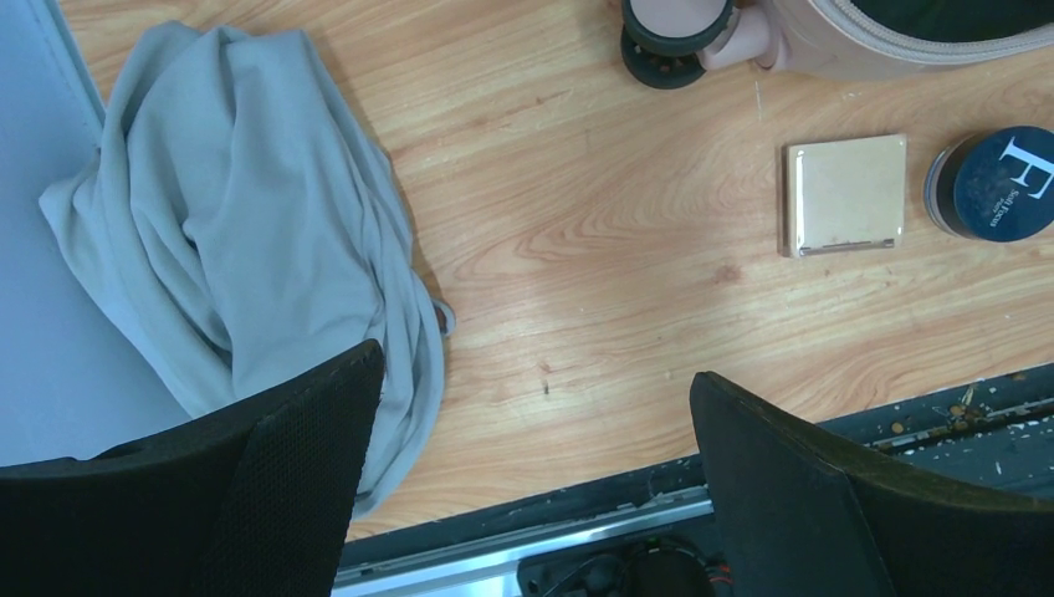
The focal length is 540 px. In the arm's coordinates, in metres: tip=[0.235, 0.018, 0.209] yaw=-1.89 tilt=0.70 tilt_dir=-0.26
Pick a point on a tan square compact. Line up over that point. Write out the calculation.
Tan square compact: at (845, 194)
Where the gripper would land: (554, 278)
Offset right in the picture ≈ 0.172 m
Offset up in the picture ≈ 0.055 m
Picture right, in the arm's axes = (cos(yaw), sin(yaw)) = (cos(-1.89), sin(-1.89)) = (-0.314, -0.949)
Picture up, in the arm's axes = (-sin(yaw), cos(yaw)) = (0.949, -0.314)
Move = offset right * picture right + offset up * picture up = 0.172 * (-0.314, -0.949) + 0.055 * (0.949, -0.314) = (-0.002, -0.180) m
New position = tip + move = (0.235, 0.018) + (-0.002, -0.180) = (0.233, -0.162) m
Distance to move = sqrt((-0.002)^2 + (-0.180)^2) = 0.180 m
Lined up before the move (within 0.02 m)? 0.180 >= 0.02, so no
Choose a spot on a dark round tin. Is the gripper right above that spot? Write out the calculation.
Dark round tin: at (1001, 183)
Where the gripper would land: (554, 278)
Offset right in the picture ≈ 0.248 m
Offset up in the picture ≈ 0.062 m
Picture right, in the arm's axes = (cos(yaw), sin(yaw)) = (cos(-1.89), sin(-1.89)) = (-0.314, -0.949)
Picture up, in the arm's axes = (-sin(yaw), cos(yaw)) = (0.949, -0.314)
Move = offset right * picture right + offset up * picture up = 0.248 * (-0.314, -0.949) + 0.062 * (0.949, -0.314) = (-0.019, -0.255) m
New position = tip + move = (0.235, 0.018) + (-0.019, -0.255) = (0.216, -0.237) m
Distance to move = sqrt((-0.019)^2 + (-0.255)^2) = 0.256 m
Lined up (within 0.02 m)? 0.256 >= 0.02, so no
